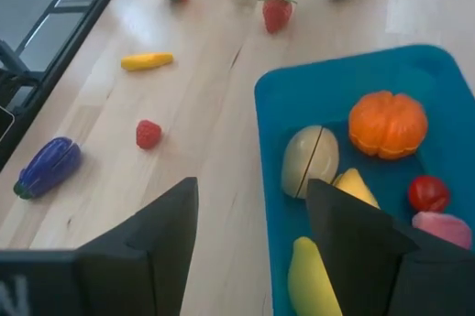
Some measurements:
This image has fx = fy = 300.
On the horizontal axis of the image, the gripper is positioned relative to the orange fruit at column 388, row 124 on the left.
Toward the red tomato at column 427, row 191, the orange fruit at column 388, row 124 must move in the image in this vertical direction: down.
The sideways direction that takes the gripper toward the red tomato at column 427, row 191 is right.
